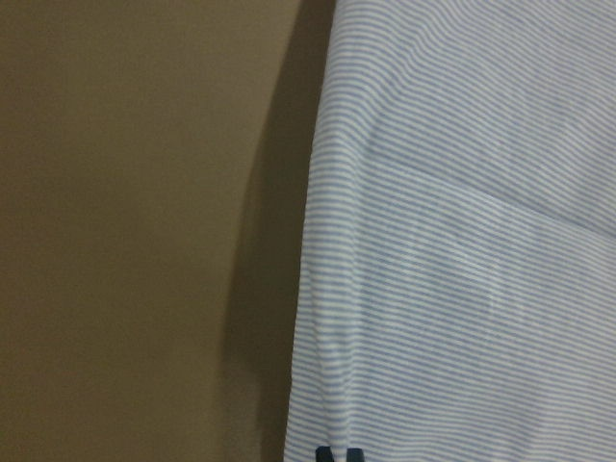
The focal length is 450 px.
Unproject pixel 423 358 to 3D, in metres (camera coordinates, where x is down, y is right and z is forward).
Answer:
(0.047, 0.043, 0.170)

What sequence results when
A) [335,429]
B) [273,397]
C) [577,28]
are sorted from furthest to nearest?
[577,28] → [273,397] → [335,429]

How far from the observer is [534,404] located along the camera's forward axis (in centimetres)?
18.9

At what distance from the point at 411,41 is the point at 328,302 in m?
0.10

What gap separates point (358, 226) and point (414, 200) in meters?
0.03

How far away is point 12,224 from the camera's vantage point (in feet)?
0.51

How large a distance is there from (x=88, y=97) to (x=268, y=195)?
74 mm

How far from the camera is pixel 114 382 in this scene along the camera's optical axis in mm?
162

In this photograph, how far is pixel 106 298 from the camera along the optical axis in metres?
0.16

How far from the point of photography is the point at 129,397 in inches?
6.43

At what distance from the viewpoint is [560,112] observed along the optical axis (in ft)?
0.64

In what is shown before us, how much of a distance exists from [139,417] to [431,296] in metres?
0.12

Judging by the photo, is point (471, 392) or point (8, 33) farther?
point (471, 392)

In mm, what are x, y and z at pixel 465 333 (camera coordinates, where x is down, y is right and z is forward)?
(39, 61, 175)

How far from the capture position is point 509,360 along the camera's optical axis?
0.18 m

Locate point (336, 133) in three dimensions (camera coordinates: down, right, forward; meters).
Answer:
(-0.034, 0.009, 0.151)

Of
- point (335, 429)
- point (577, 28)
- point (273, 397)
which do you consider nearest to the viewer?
point (335, 429)

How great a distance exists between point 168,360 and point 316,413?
58mm

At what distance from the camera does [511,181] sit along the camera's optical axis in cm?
18.4

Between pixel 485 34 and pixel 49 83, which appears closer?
pixel 49 83

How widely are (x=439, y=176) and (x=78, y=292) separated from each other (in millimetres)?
139

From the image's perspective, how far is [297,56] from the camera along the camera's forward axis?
17.9cm

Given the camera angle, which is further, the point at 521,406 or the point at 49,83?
the point at 521,406
